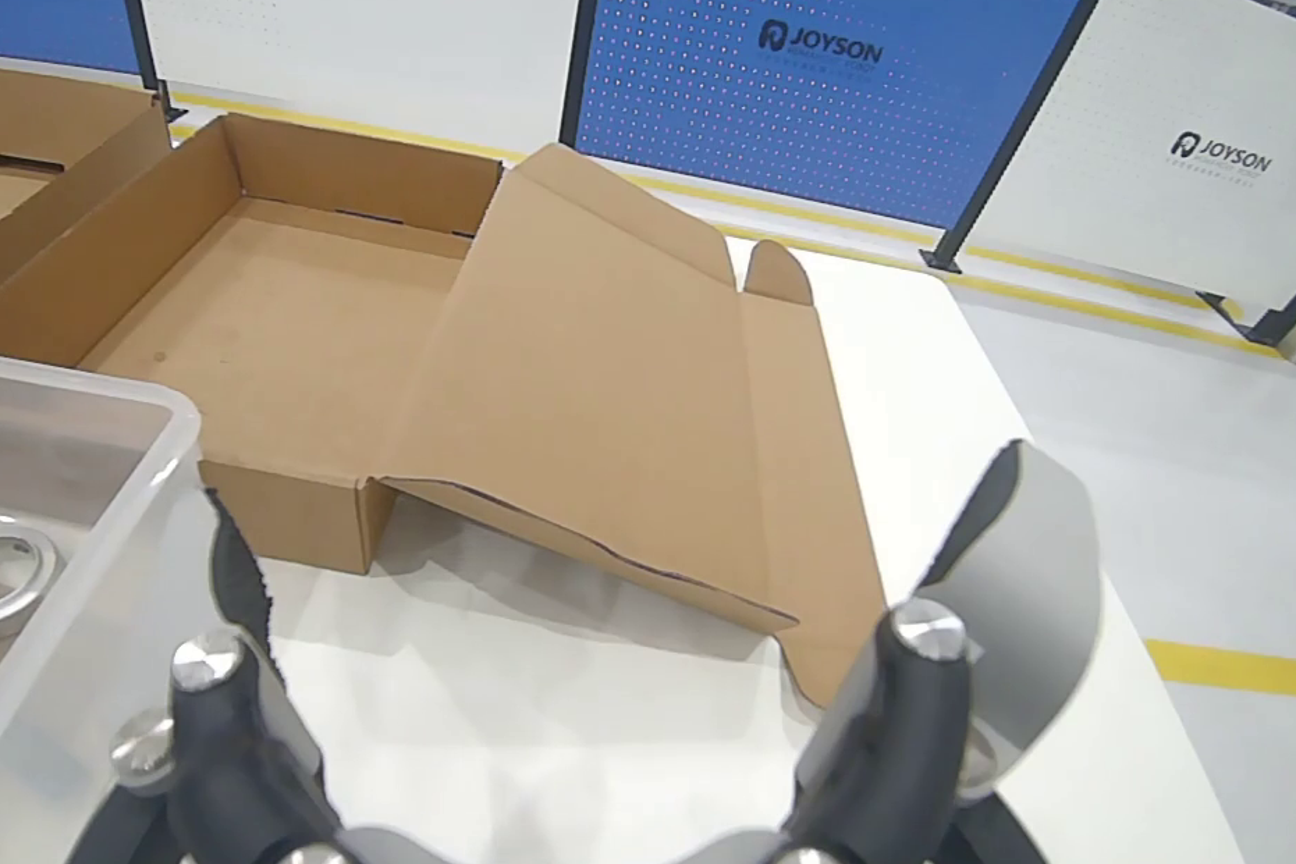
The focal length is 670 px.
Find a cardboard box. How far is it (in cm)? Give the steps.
Position in the image: (572, 380)
Edge pixels: (41, 253), (852, 468)
Size in pixels = √((852 - 41)² + (468 - 253)²) = 839 px
Real size ≈ 48.0 cm
Depth = focal length · real size / size in pixels = 670 · 48.0 / 839 = 38.3 cm
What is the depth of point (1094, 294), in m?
2.41
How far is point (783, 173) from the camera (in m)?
2.38
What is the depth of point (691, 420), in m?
0.39
